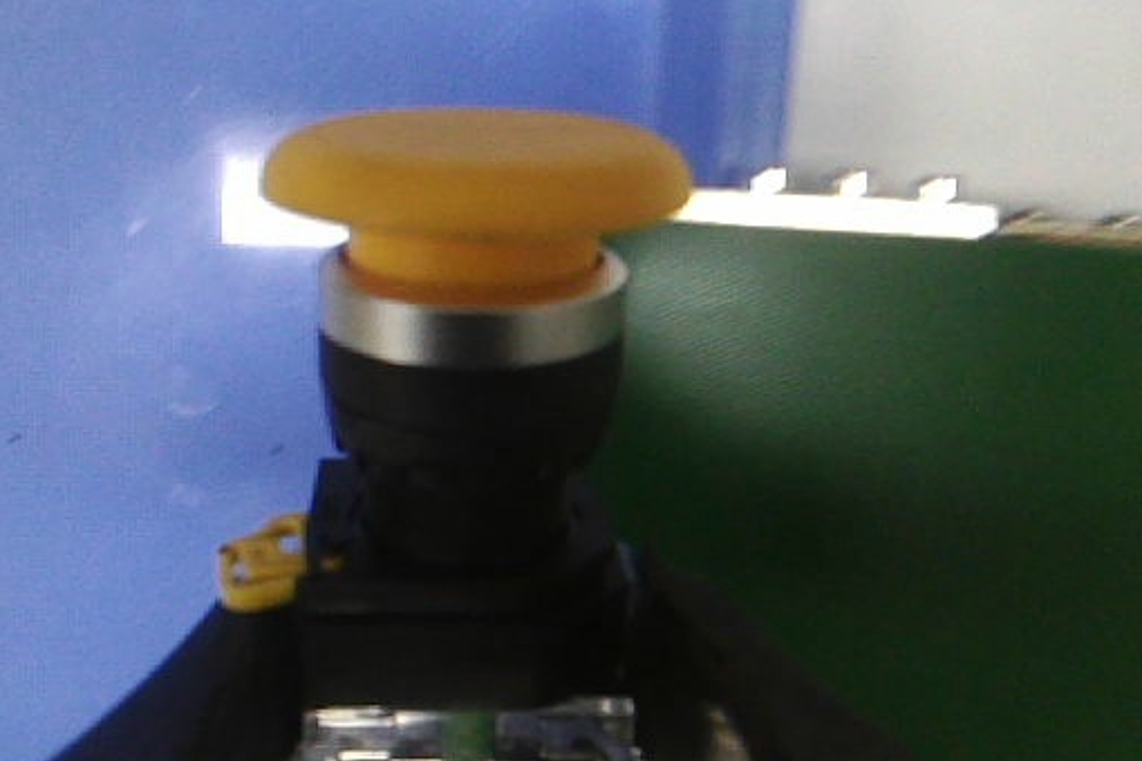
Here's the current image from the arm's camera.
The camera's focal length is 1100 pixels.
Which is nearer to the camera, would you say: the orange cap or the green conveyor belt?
the orange cap
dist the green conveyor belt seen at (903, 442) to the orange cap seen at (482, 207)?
approximately 0.130 meters
